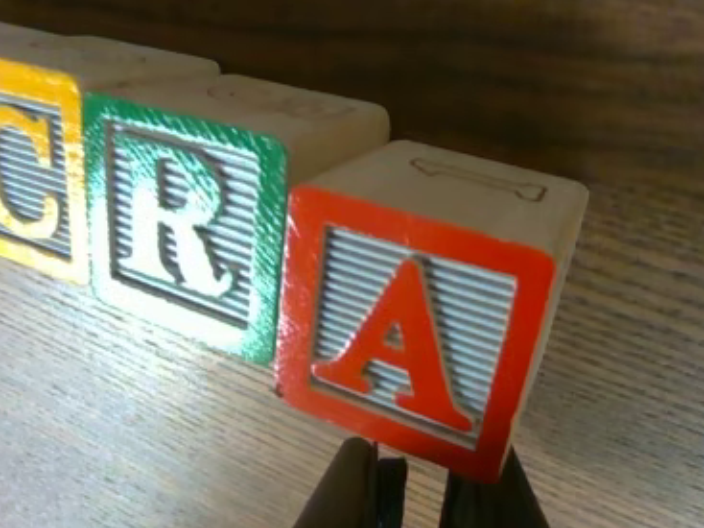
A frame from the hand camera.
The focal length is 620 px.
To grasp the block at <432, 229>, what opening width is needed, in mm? 30
